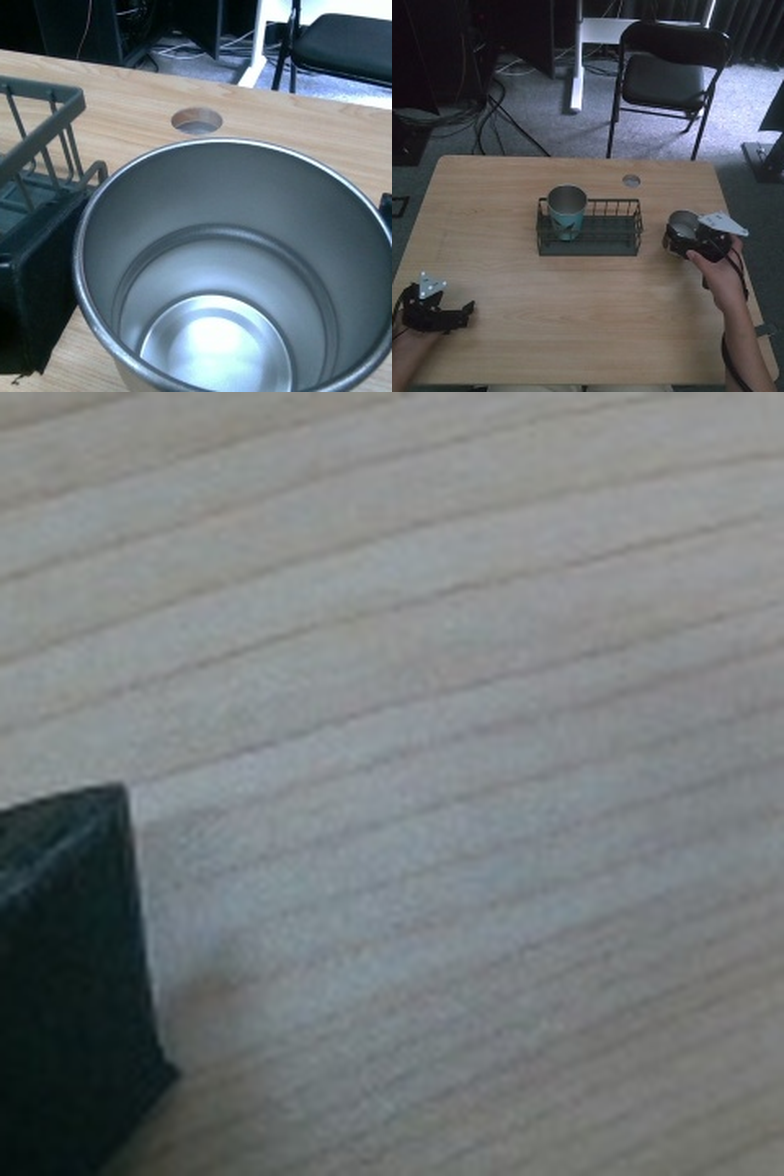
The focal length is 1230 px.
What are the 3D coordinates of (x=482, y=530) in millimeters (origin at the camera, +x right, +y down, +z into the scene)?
(9, -25, 120)

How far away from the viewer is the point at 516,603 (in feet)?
0.380

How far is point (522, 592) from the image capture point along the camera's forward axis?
11.6cm

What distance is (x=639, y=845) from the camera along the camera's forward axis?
103mm

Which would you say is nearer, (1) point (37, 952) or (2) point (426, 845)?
(1) point (37, 952)

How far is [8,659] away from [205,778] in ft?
0.077

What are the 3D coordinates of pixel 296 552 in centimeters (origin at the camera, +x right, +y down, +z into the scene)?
(-0.9, -2.2, 12.2)

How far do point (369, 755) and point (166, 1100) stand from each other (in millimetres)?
33

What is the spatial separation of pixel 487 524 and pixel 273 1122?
0.059 metres

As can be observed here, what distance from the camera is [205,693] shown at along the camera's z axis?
117mm

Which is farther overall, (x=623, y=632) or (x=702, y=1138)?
(x=623, y=632)

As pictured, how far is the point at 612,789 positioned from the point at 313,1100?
0.118ft

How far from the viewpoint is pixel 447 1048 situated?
98mm

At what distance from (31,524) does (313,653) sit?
3.3 cm

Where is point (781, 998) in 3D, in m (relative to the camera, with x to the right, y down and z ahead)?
(0.031, 0.017, 0.095)

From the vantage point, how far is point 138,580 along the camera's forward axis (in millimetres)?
123

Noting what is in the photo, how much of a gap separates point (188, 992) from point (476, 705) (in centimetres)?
3.5

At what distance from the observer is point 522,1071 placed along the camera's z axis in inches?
3.79

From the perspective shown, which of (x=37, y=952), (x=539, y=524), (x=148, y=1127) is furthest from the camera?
(x=539, y=524)

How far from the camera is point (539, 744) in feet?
0.357

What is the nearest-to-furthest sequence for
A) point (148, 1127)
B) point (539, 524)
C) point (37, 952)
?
point (37, 952), point (148, 1127), point (539, 524)

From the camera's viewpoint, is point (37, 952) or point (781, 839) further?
point (781, 839)

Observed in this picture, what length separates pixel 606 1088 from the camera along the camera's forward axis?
0.095 m
